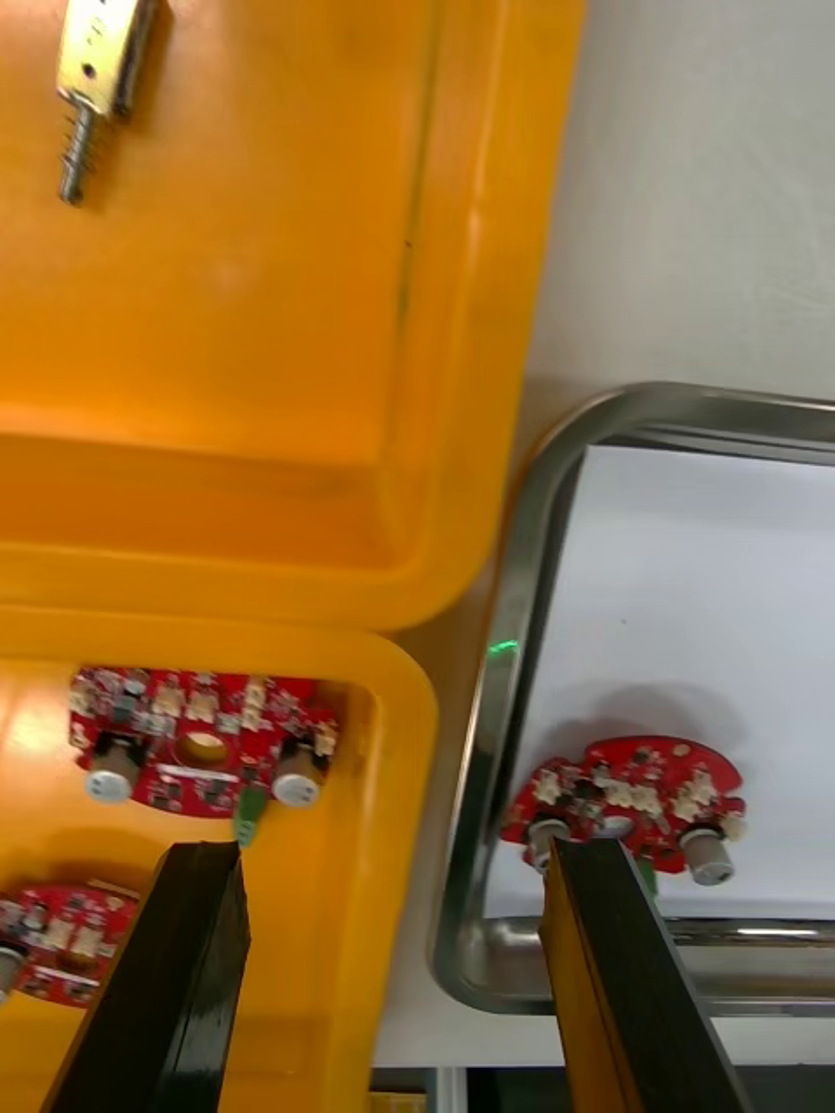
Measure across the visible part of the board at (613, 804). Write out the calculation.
True size ≈ 9.3 cm
Endpoints: (514, 797), (744, 815)
Apparent size = sqrt((744 - 514)^2 + (815 - 797)^2) = 231 px
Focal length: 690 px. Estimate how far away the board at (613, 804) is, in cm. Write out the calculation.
Depth = focal length * true size / apparent size = 690 * 9.3 / 231 = 27.8 cm
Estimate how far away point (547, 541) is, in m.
0.225
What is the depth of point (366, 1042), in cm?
22.2
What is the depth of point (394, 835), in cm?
18.8
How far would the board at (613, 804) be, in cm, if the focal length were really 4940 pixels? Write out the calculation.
Depth = focal length * true size / apparent size = 4940 * 9.3 / 231 = 198.9 cm
